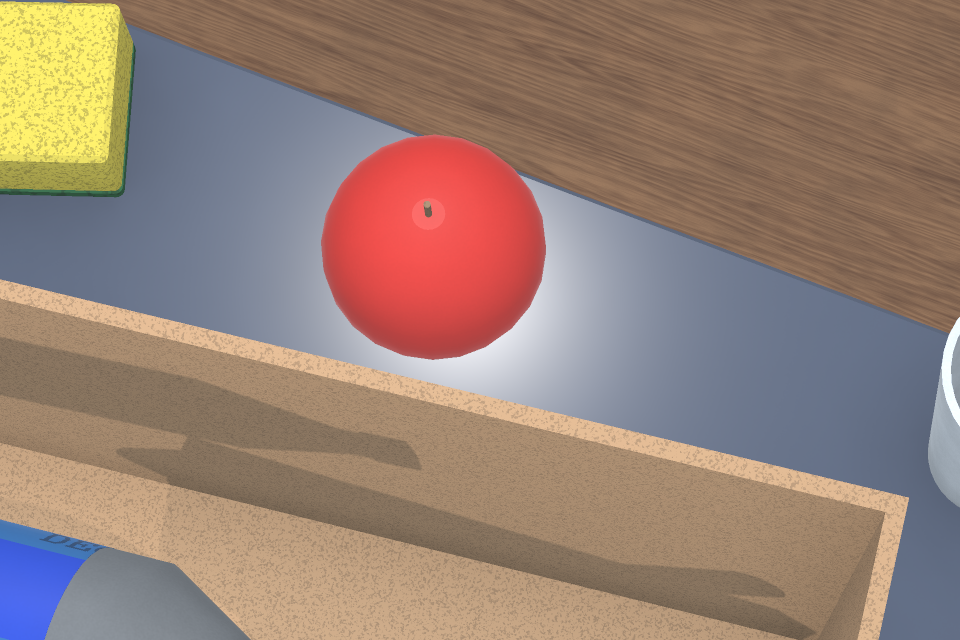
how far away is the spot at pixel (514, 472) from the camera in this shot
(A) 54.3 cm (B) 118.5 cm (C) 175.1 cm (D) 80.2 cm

D

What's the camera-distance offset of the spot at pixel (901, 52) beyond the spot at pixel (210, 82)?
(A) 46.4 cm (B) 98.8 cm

B

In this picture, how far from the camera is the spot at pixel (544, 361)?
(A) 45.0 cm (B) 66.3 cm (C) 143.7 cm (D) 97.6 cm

D

